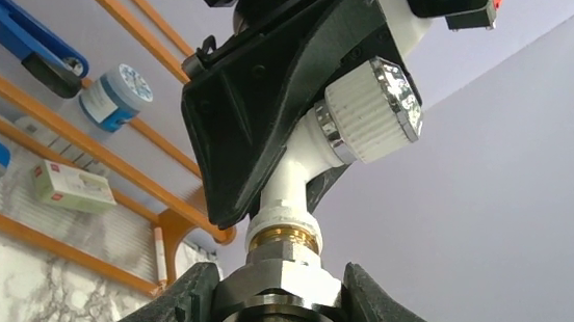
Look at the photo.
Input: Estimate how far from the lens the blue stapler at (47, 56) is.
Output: Somewhere near 51.5cm.
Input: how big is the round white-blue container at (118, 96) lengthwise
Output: Looks like 8.9cm.
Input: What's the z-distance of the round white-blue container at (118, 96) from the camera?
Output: It's about 56.3cm away.
